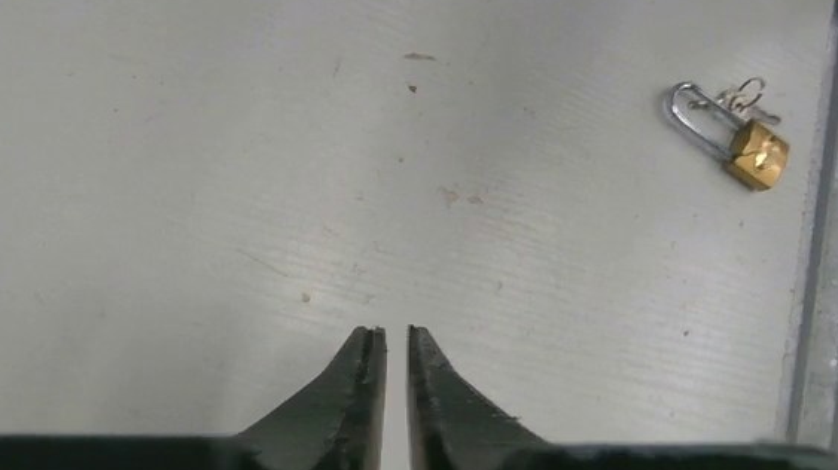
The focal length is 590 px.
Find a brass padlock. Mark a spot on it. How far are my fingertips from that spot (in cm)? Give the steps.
Where the fingertips would meet: at (394, 341), depth ≈ 14.9 cm
Brass padlock: at (755, 156), depth ≈ 30.5 cm
Forward = object depth - fingertip depth = 30.5 - 14.9 = 15.6 cm
Right of the fingertips ≈ 19.1 cm
Down from the fingertips ≈ -7.8 cm
Straight-line distance = √(forward² + right² + down²) = √(15.6² + 19.1² + (-7.8)²) = 25.9 cm
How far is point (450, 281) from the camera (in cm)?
26.7
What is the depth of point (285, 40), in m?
0.262
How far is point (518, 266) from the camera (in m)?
0.277
